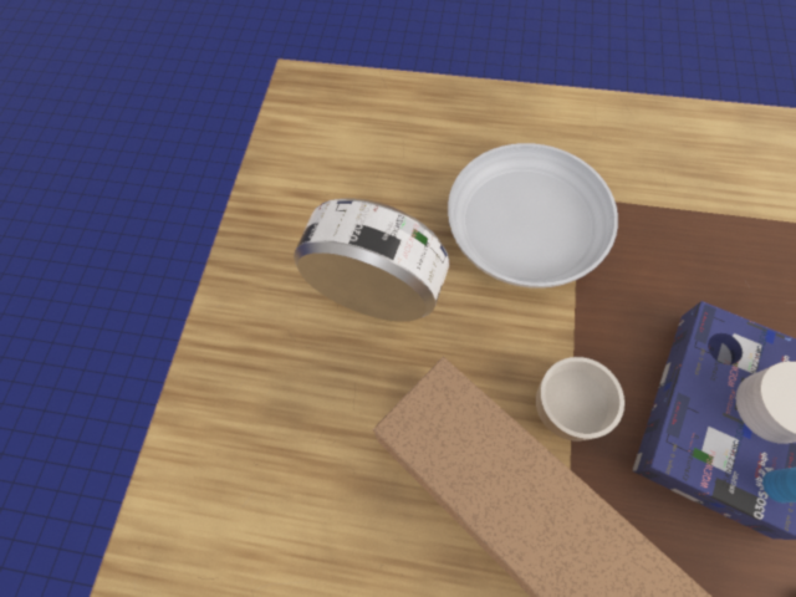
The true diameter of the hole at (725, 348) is 1.9 centimetres.
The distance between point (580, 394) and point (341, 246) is 16.4 centimetres.
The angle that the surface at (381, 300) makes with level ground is 90°.
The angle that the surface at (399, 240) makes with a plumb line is 64°.
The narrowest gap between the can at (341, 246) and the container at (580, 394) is 7.3 centimetres.
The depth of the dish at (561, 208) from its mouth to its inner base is 1.5 centimetres.
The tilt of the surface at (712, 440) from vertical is 90°.
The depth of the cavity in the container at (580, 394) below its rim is 1.6 centimetres.
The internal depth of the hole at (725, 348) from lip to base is 1.1 centimetres.
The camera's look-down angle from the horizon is 66°.
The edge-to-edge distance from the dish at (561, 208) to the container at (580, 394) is 4.7 centimetres.
